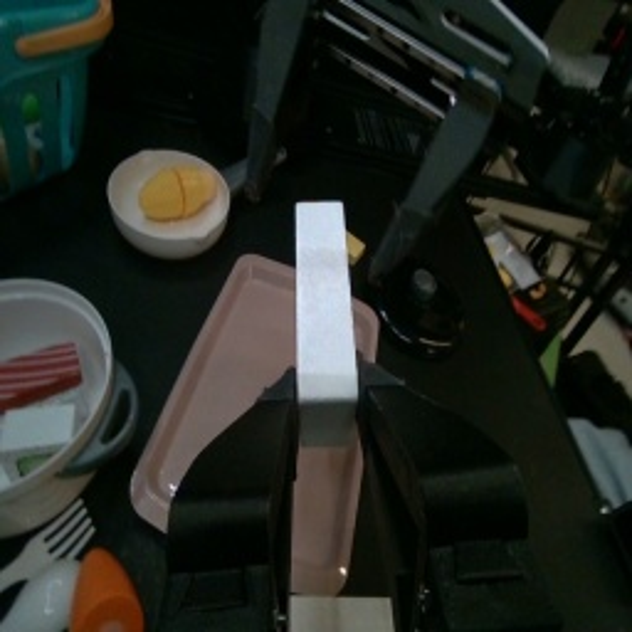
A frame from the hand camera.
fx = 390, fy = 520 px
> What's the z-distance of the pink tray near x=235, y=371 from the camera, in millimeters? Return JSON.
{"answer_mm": 333}
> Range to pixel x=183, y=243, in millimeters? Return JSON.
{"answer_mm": 367}
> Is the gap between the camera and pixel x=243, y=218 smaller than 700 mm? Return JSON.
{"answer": true}
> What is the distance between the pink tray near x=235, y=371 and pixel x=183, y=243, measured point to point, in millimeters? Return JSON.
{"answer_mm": 110}
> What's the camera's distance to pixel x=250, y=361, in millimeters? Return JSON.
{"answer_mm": 342}
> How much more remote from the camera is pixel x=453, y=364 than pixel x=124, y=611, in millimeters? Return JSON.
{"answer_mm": 207}
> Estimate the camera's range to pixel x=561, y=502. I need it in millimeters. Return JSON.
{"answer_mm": 351}
